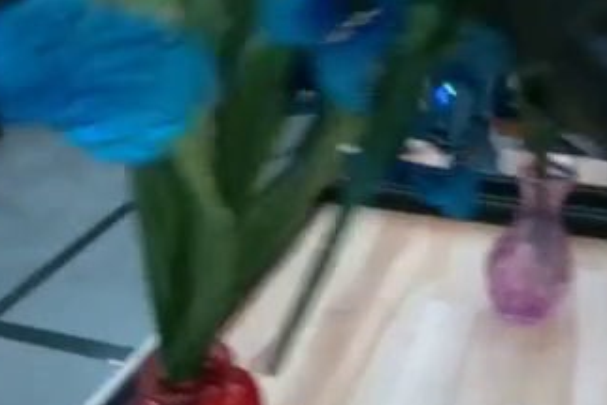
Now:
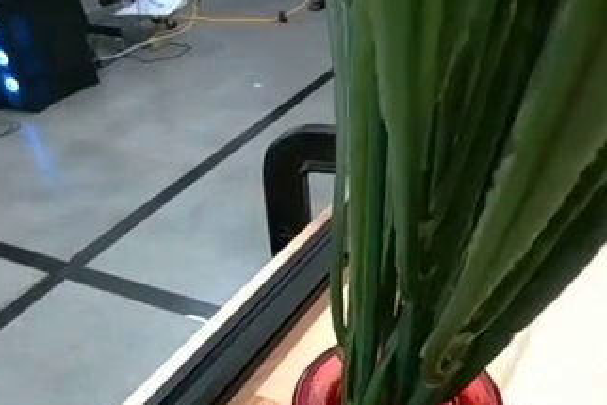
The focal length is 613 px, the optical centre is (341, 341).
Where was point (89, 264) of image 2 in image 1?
[2, 317]
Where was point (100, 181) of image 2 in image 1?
[9, 234]
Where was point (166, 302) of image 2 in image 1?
[83, 348]
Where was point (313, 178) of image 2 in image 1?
hidden
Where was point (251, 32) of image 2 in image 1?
hidden
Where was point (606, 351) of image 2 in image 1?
[430, 350]
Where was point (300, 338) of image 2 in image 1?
hidden
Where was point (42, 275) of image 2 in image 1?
out of view
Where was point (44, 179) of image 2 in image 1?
out of view
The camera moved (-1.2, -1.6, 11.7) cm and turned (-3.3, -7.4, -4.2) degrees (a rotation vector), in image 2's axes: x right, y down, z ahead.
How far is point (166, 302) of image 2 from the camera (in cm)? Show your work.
Same point in image 1: (83, 348)
Lens distortion: small
Corrected for the turn = (83, 348) rotated by (3.3, 7.4, 4.2) degrees = (173, 298)
Parallax in x = 173 - 166 = 7 px, too small to triangulate
Depth by eye ≈ 166.3 cm
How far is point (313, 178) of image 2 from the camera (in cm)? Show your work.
Same point in image 1: hidden, so can't triangulate
Depth by eye ≈ 41.6 cm
